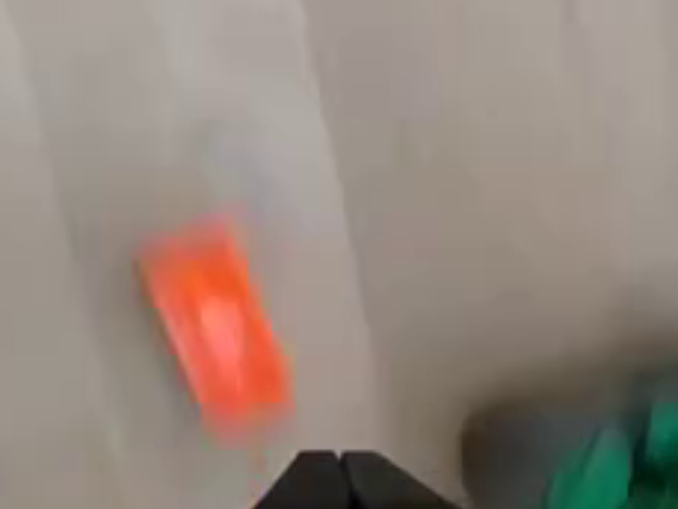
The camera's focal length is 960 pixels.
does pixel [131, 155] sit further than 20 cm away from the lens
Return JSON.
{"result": true}

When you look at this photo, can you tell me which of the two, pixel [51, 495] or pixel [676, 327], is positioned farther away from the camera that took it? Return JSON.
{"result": "pixel [676, 327]"}

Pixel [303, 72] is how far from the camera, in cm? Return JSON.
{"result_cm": 33.6}

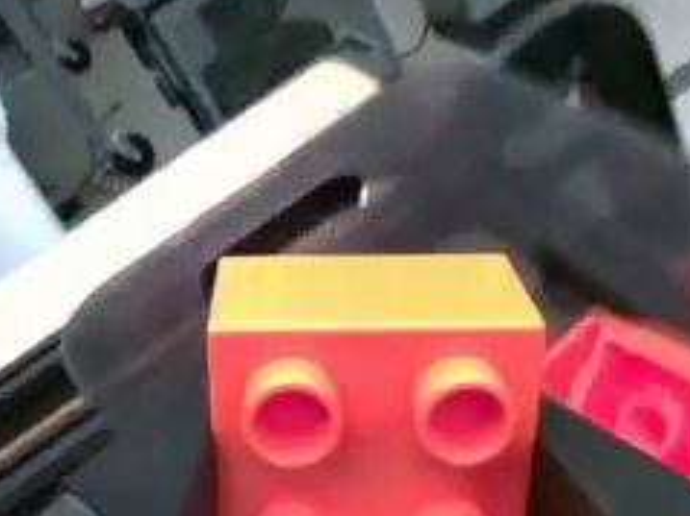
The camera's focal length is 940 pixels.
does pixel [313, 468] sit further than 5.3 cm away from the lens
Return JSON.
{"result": true}

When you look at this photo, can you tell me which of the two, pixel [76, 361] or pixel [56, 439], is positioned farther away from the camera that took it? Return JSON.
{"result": "pixel [56, 439]"}

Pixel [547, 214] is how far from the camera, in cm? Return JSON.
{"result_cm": 27.7}

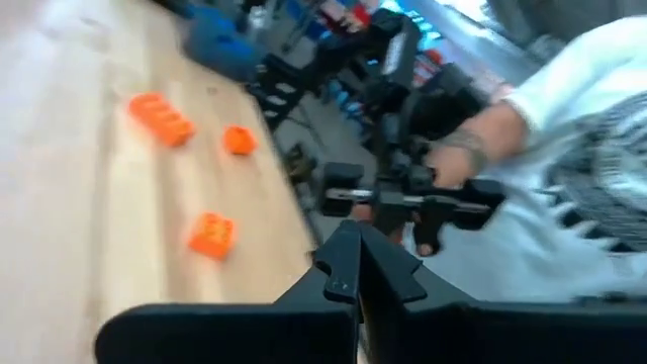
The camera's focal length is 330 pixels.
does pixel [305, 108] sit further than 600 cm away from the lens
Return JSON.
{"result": false}

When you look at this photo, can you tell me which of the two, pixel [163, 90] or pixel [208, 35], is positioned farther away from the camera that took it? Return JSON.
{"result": "pixel [208, 35]"}

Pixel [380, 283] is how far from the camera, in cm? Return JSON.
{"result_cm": 7.4}

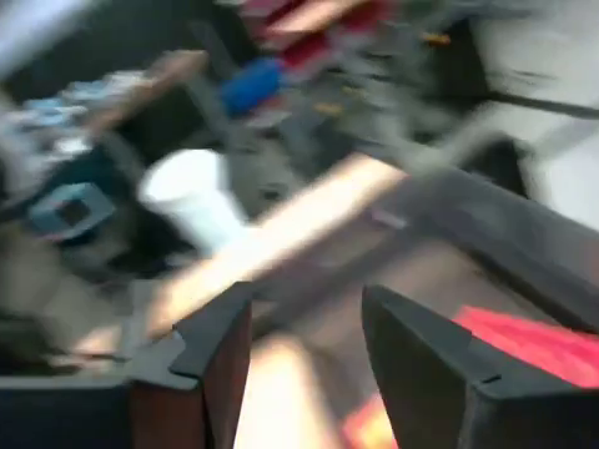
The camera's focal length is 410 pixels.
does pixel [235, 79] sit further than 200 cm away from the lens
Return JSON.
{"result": true}

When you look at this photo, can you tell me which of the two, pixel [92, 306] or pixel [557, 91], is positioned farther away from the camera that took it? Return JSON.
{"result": "pixel [92, 306]"}

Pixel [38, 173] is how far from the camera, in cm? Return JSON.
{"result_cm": 210.0}

